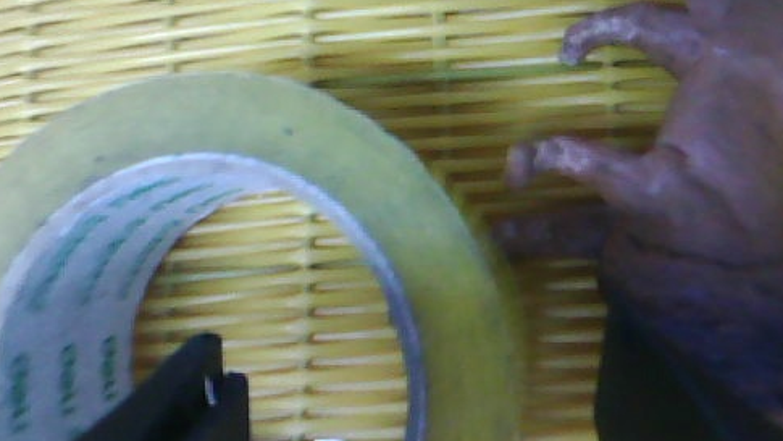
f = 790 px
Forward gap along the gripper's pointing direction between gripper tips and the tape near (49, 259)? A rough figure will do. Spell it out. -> Three centimetres
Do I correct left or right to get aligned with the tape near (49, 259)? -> Left
